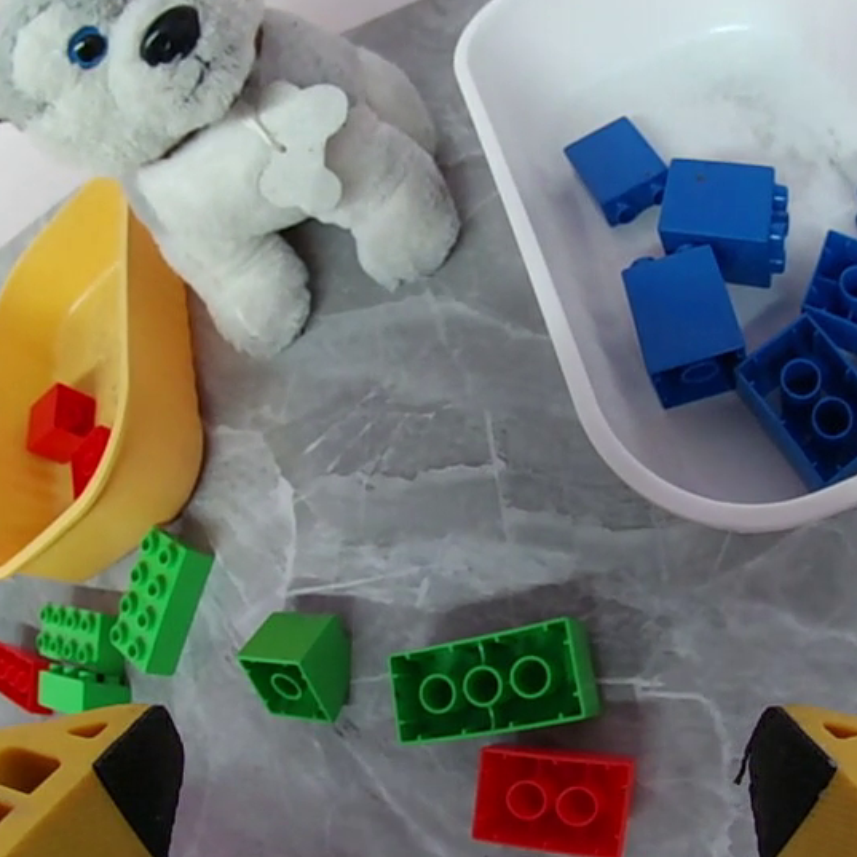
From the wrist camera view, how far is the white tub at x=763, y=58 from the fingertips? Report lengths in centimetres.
around 29.9 cm

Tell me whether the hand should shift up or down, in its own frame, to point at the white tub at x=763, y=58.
up

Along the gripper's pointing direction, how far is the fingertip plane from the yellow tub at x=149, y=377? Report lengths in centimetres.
around 20.1 cm

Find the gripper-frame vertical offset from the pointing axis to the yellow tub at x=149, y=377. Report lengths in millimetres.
down by 27 mm

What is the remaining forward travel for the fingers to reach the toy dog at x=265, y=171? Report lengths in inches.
around 7.8 in

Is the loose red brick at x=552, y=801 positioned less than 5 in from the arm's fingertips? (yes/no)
yes

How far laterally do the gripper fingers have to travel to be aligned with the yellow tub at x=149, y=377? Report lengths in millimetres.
left by 142 mm

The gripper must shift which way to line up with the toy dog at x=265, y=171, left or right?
left

